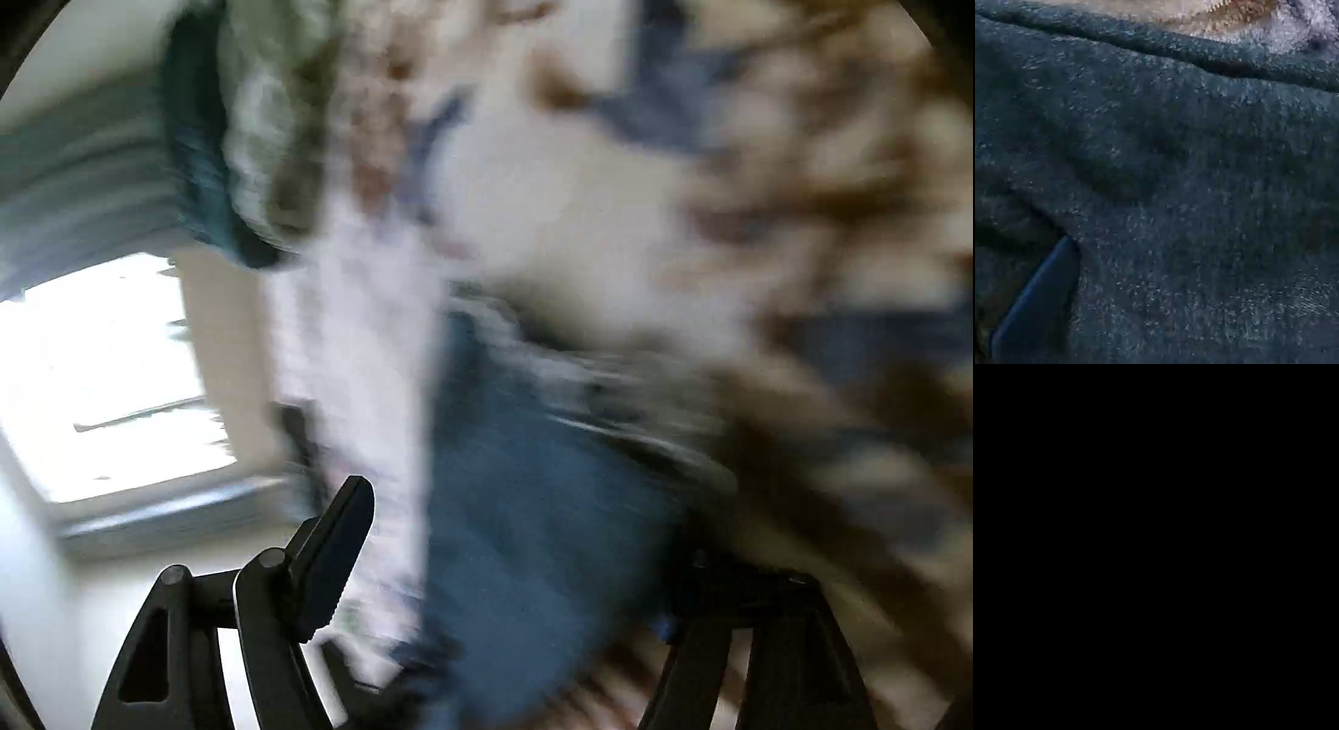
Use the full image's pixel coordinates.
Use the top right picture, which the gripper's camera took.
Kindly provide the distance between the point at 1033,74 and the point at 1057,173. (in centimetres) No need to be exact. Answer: 3
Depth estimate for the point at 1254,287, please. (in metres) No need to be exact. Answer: 0.10
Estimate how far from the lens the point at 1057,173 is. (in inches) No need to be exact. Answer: 4
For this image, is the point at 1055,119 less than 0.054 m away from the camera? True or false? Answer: false
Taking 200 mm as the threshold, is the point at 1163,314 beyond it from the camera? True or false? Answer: false
